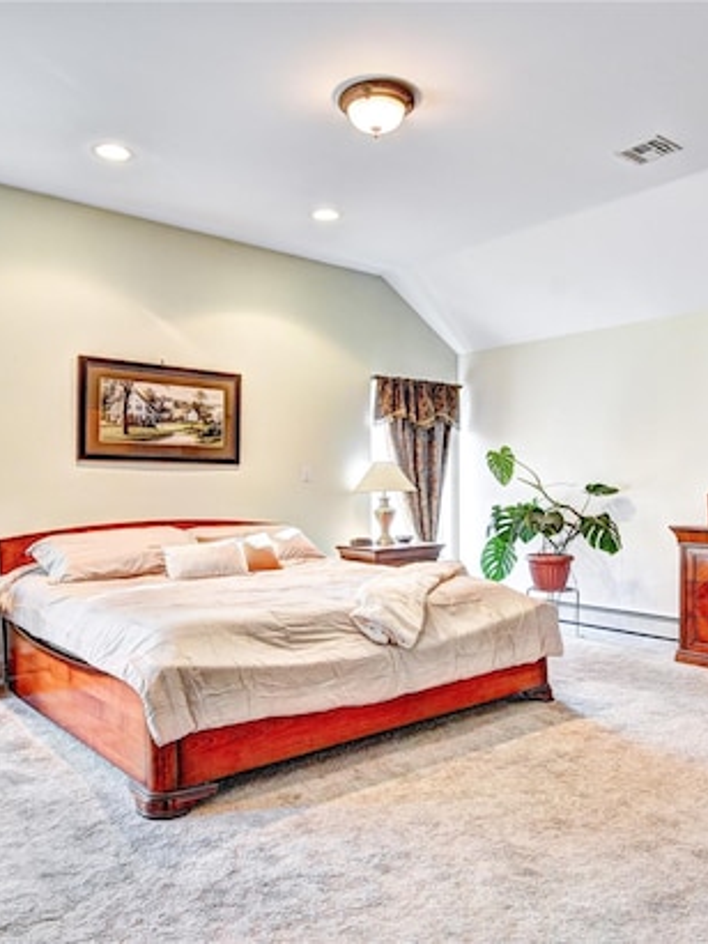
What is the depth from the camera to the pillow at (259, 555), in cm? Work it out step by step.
Edge pixels: (257, 534), (266, 571)
Real size across the line of sight ≈ 22.5 cm
Size in the image = √((266 − 257)² + (571 − 534)²) = 38 px
Focal length ≈ 760 px
Depth = focal length × real size / size in the image = 760 × 22.5 / 38 = 450.0 cm
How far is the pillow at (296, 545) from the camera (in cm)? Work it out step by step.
Edge pixels: (270, 533), (324, 555)
Real size across the line of sight ≈ 37.6 cm
Size in the image = √((324 − 270)² + (555 − 533)²) = 58 px
Depth = focal length × real size / size in the image = 760 × 37.6 / 58 = 492.7 cm
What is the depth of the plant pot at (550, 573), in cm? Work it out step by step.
Edge pixels: (528, 570), (571, 570)
Real size across the line of sight ≈ 31.7 cm
Size in the image = 571 − 528 = 43 px
Depth = focal length × real size / size in the image = 760 × 31.7 / 43 = 560.3 cm
